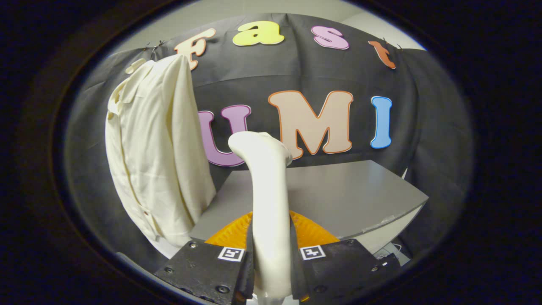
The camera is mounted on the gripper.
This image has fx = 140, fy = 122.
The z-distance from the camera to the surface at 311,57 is 42.1 centimeters.
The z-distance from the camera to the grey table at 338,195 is 28.4 centimeters.
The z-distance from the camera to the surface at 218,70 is 42.9 centimeters.
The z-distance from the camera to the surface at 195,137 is 23.8 centimeters.
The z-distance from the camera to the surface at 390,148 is 56.1 centimeters.
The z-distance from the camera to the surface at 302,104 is 49.8 centimeters.
